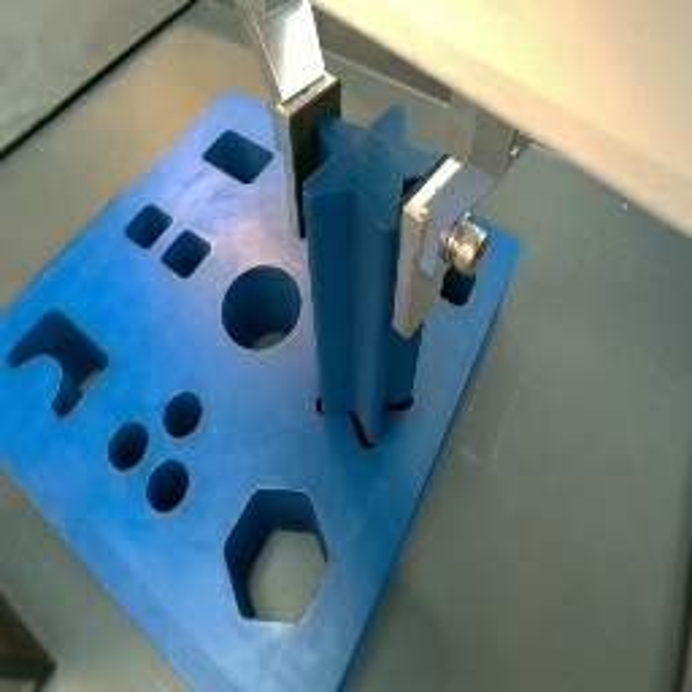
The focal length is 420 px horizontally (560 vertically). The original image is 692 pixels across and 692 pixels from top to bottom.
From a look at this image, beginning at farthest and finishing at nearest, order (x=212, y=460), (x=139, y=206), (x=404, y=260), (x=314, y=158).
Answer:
(x=139, y=206)
(x=212, y=460)
(x=314, y=158)
(x=404, y=260)

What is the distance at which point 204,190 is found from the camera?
26.9 centimetres

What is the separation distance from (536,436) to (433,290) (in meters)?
0.159

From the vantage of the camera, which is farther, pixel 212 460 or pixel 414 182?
pixel 212 460

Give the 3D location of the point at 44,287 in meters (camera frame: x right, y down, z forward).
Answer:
(-0.167, -0.025, 0.237)

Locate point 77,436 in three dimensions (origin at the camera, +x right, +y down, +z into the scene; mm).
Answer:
(-124, 32, 198)

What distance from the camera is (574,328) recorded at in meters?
0.279

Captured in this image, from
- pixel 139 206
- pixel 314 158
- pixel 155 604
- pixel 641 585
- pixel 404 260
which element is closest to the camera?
pixel 404 260

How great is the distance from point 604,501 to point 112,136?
0.431 meters

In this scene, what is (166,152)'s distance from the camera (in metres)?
0.285

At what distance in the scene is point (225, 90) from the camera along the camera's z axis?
0.313 m

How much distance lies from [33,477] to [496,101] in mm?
217

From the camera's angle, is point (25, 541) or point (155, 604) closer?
point (155, 604)

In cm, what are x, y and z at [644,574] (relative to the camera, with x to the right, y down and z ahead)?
(15.7, 8.8, 21.4)

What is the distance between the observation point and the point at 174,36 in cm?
44.5

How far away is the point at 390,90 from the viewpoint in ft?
1.296

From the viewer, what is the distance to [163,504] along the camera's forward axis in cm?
19.9

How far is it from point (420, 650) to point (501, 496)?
76mm

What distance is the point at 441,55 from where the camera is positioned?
0.077 meters

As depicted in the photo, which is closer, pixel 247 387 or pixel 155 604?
pixel 155 604

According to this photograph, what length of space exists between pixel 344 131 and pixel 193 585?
142 millimetres

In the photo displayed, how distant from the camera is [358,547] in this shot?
175mm

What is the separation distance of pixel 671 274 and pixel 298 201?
294 millimetres
